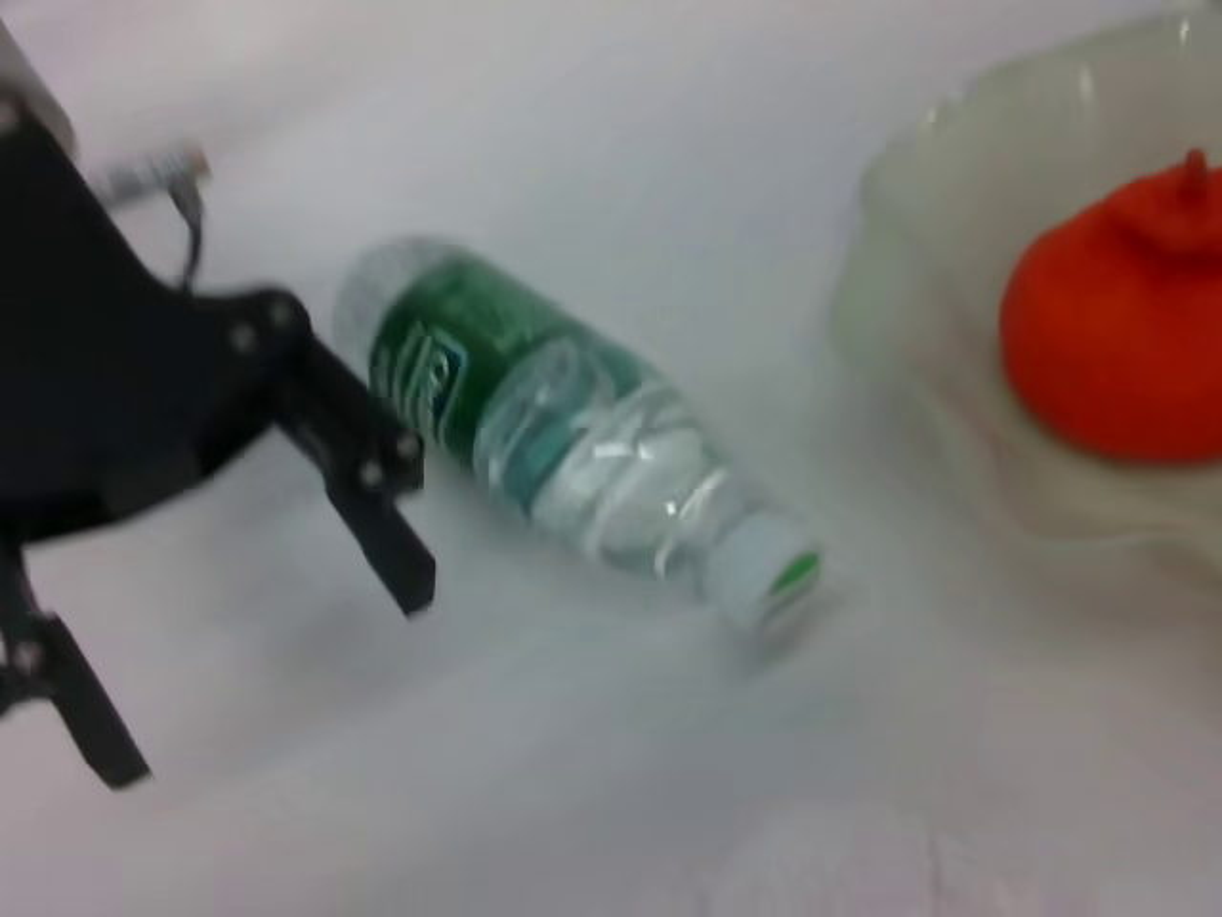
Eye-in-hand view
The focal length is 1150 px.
> If a gripper can open just wide enough to grasp the white cap at x=766, y=562, can it open wide enough to grasp the bottle at x=566, y=425?
A. yes
B. no
B. no
> If the white cap at x=766, y=562 had been mistakenly moved to exactly where the bottle at x=566, y=425 is, which way would it need to go back in the image, right or left?
A. left
B. right
B. right
> If both were moved onto an empty tray, which would take up less of its surface, the white cap at x=766, y=562 or the bottle at x=566, y=425?
A. the bottle
B. the white cap
B. the white cap
